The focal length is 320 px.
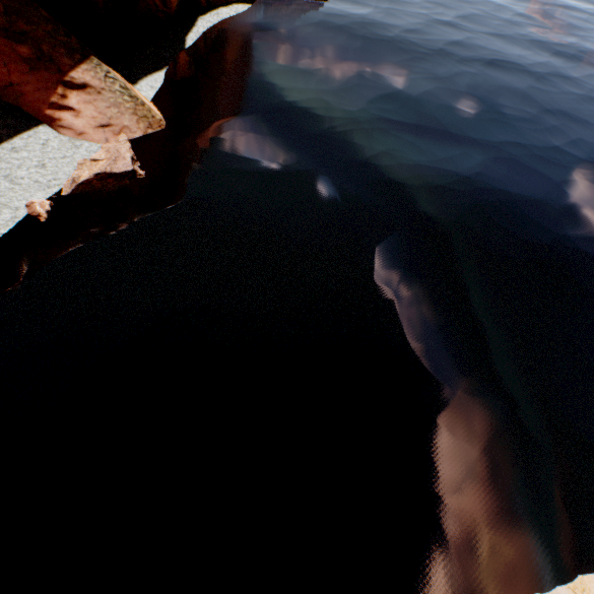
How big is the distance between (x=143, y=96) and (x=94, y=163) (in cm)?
456

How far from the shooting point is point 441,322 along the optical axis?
9163mm

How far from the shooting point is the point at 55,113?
11.2 meters

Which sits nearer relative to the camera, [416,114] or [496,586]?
[496,586]

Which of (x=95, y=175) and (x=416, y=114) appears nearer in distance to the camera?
(x=95, y=175)

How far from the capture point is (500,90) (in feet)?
64.1

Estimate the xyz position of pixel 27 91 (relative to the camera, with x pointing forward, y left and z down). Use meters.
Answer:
(10.95, 8.92, -6.82)

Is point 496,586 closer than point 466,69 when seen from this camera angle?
Yes

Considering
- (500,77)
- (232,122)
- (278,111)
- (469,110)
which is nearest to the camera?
(232,122)

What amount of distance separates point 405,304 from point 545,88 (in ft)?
73.1

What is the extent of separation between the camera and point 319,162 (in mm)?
12856

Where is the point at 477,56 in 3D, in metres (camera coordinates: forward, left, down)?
(22.61, -13.00, -17.24)

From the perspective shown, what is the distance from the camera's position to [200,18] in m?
19.5

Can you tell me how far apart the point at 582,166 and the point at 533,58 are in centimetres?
1524

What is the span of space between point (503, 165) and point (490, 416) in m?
12.1

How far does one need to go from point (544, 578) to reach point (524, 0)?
53471 millimetres

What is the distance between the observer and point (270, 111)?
48.2ft

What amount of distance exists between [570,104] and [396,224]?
61.4ft

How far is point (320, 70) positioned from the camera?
17.9 m

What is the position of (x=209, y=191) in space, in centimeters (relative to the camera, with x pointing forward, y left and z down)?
(1112, 295, -361)

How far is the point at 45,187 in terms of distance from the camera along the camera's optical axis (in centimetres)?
1016

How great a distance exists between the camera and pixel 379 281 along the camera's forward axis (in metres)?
9.74

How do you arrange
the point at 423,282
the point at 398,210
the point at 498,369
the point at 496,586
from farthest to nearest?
the point at 398,210, the point at 423,282, the point at 498,369, the point at 496,586
